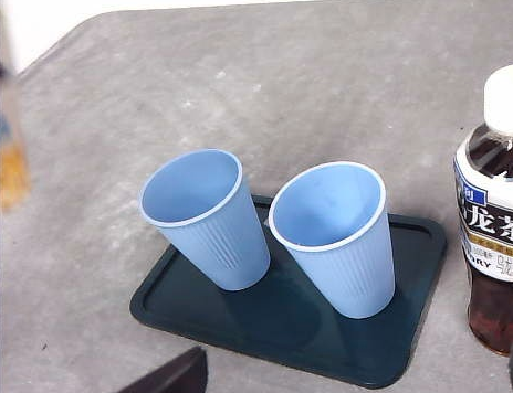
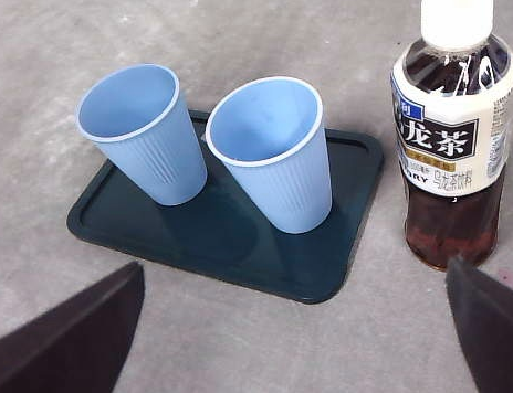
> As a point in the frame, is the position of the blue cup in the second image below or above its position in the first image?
Above
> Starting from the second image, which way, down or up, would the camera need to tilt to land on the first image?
Up
